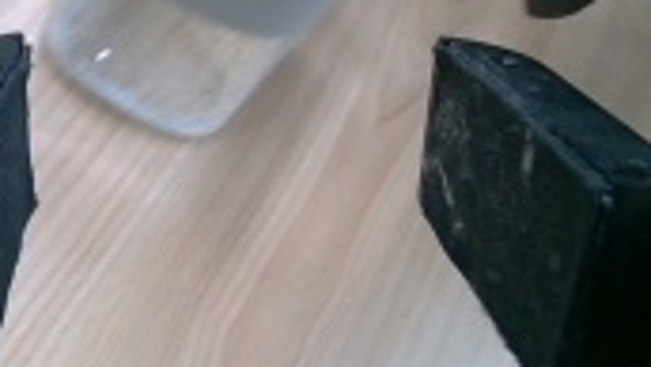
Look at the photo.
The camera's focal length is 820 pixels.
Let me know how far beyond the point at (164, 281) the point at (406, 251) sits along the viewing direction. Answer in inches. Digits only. 1.8
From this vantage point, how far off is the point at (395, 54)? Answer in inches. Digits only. 13.1
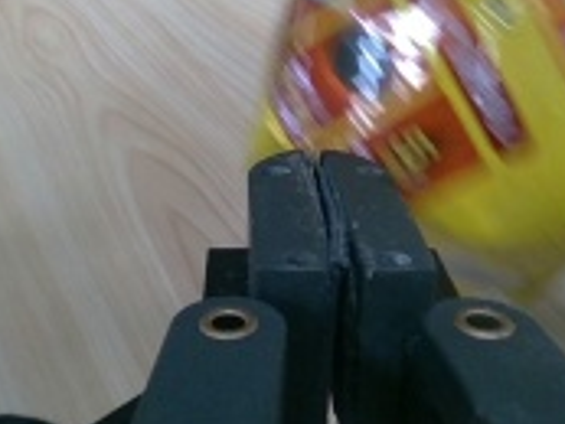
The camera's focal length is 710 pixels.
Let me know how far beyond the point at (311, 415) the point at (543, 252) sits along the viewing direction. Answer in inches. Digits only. 1.6
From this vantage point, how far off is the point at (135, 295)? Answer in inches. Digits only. 9.3
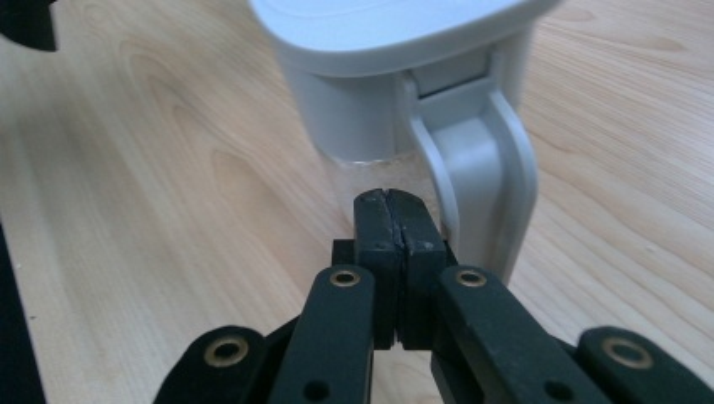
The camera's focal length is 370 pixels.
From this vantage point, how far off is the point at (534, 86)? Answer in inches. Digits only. 7.9
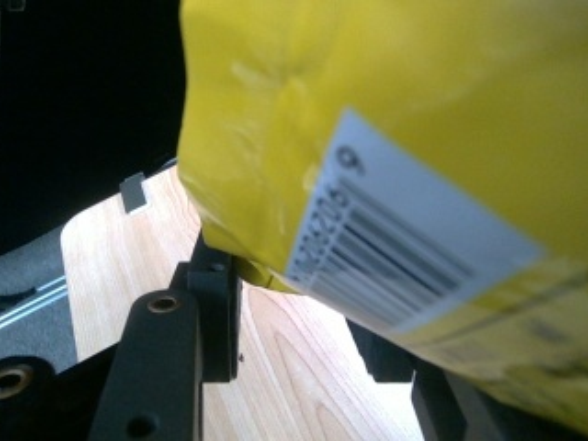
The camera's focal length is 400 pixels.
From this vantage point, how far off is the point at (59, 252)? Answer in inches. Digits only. 49.1
